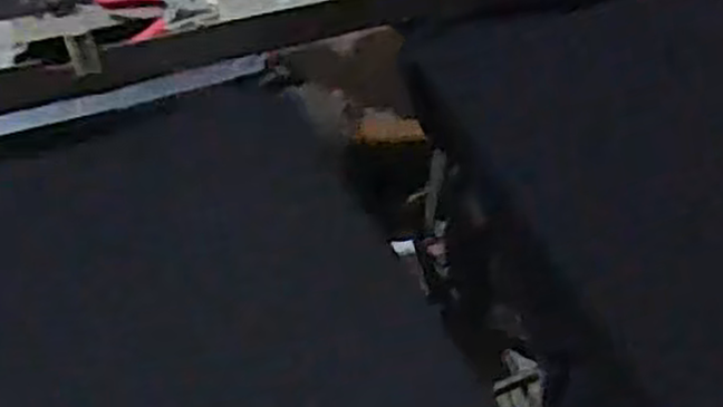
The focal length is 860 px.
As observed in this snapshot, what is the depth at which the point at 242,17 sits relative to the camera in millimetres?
1008

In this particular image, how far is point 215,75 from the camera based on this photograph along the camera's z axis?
39.80 inches

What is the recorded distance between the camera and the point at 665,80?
0.97m

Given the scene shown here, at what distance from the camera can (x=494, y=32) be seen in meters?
1.06

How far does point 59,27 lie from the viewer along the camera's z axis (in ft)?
3.50

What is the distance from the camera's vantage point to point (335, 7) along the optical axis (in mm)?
1050

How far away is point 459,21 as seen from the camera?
3.483 ft
